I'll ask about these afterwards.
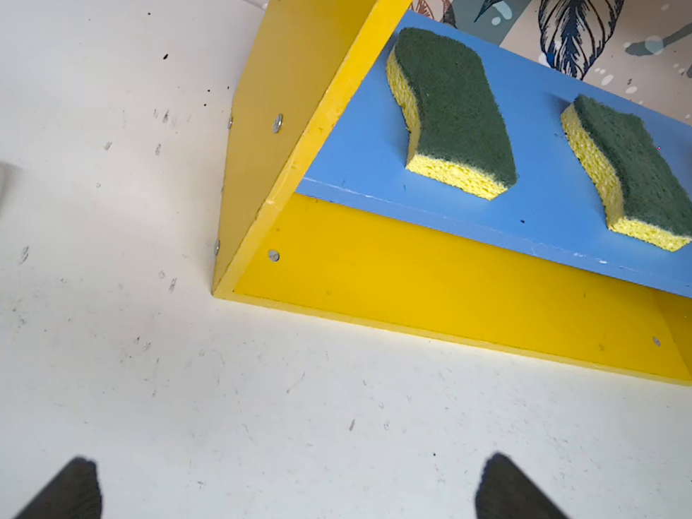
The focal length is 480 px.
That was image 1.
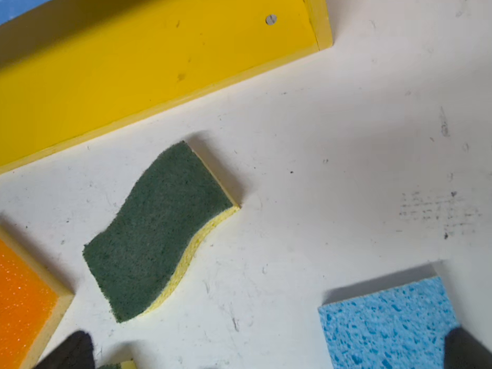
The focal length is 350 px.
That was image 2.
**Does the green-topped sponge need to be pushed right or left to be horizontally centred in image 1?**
Left.

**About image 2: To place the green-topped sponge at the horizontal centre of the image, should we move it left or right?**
Right.

